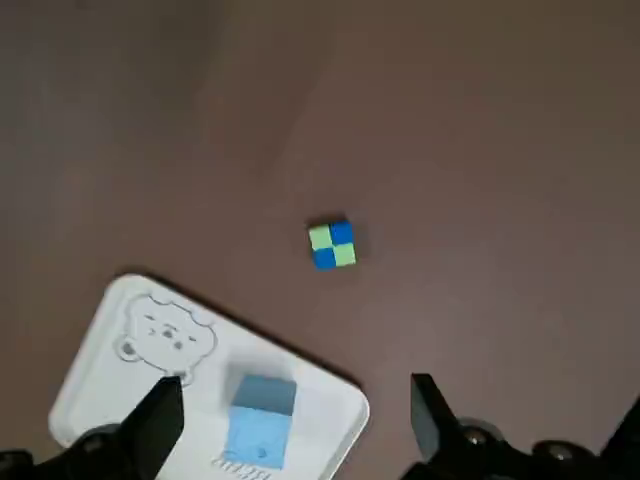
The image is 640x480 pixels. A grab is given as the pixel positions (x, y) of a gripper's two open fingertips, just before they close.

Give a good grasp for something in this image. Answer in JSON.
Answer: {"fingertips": [[302, 248], [362, 239]]}

